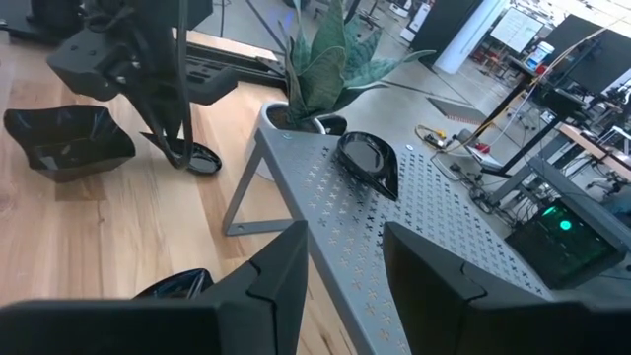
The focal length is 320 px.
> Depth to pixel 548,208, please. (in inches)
about 86 in
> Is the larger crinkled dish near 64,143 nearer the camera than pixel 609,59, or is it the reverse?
the larger crinkled dish near 64,143
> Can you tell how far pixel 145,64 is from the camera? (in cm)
about 28 cm
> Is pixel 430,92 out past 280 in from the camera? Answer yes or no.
no
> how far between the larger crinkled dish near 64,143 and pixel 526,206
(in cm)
about 298 cm
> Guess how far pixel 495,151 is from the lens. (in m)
about 3.27 m
